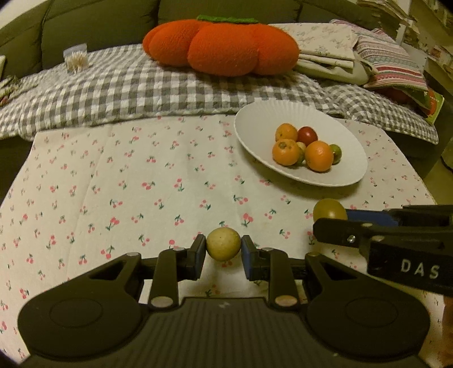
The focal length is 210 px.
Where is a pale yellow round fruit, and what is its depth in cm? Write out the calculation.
Position in the image: (223, 244)
Opposite edges: (222, 226), (224, 261)
Size in pixels = √((224 - 222)² + (261 - 226)²) = 35 px
Actual size ≈ 2.5 cm
Distance = focal length × actual size / size in pixels = 210 × 2.5 / 35 = 15.0 cm
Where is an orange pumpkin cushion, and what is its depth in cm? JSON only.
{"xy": [221, 48], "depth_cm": 30.4}
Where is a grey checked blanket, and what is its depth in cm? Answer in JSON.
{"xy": [113, 91], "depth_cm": 32.4}
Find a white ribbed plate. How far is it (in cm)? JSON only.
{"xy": [255, 127], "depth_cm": 31.2}
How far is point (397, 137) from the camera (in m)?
0.469
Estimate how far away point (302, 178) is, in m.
0.225
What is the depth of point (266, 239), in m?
0.217
